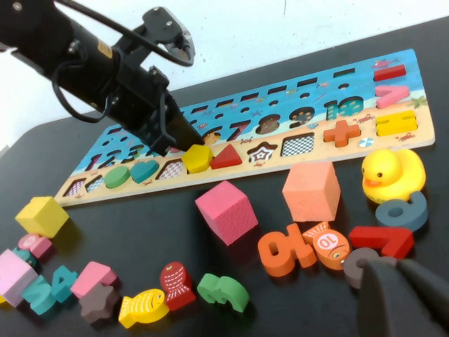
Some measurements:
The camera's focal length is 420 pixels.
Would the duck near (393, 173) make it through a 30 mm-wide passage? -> No
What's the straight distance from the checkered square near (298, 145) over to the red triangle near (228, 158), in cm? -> 6.5 cm
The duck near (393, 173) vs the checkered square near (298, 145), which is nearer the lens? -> The duck
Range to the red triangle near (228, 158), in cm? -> 39.1 cm
